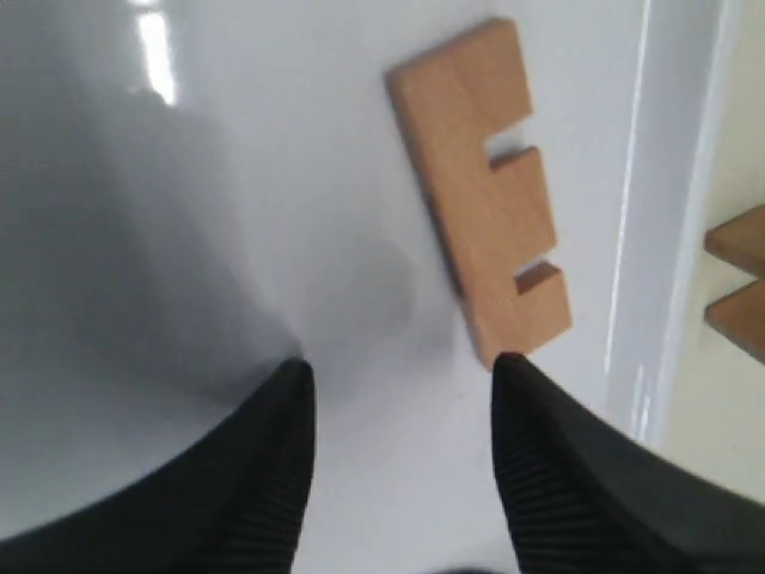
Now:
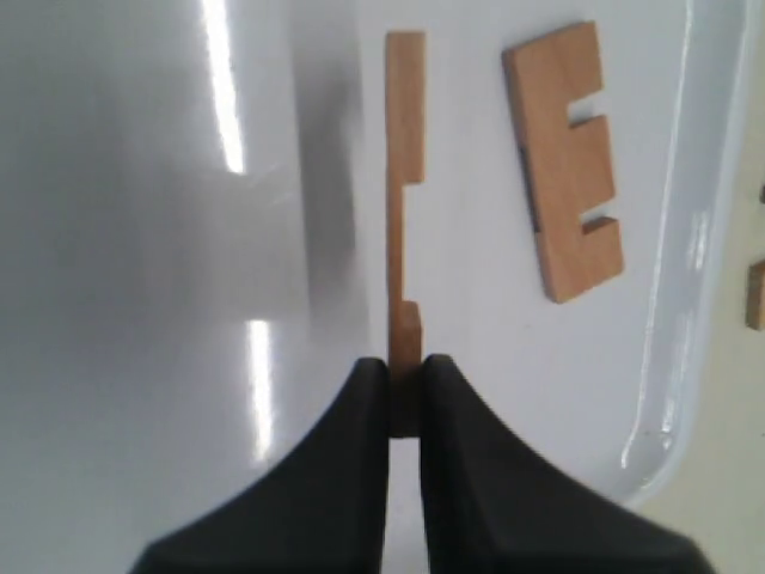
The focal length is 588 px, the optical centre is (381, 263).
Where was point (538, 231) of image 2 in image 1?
[462, 295]
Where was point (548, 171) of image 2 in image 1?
[465, 228]
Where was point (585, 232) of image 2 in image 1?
[521, 291]
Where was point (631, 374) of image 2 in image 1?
hidden
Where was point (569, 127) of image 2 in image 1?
[490, 169]
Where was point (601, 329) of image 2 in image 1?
hidden
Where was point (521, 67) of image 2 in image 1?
[415, 101]
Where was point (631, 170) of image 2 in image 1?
[577, 203]
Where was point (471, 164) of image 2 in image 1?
[360, 231]
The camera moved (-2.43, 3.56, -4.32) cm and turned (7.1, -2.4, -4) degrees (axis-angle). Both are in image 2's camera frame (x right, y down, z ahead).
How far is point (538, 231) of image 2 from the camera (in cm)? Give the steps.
In image 1: (462, 295)
Lens distortion: small
Corrected for the turn = (462, 295) rotated by (-7.1, 2.4, 4) degrees = (484, 376)
Parallax in y = 376 - 231 = 145 px
Pixels from centre = 376 - 263 = 113 px
Depth = (focal length * move down - pixels from centre * move ahead) / parallax = (588 * 3.56 - 113 * (-4.32)) / 145 = (2093.28 - (-488.16)) / 145 = 2581.44 / 145 = 17.8 cm
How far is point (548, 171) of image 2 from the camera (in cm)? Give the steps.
In image 1: (465, 228)
Lens distortion: small
Corrected for the turn = (465, 228) rotated by (-7.1, 2.4, 4) degrees = (490, 308)
Parallax in y = 308 - 171 = 137 px
Pixels from centre = 308 - 263 = 45 px
Depth = (focal length * move down - pixels from centre * move ahead) / parallax = (588 * 3.56 - 45 * (-4.32)) / 137 = (2093.28 - (-194.4)) / 137 = 2287.68 / 137 = 16.7 cm
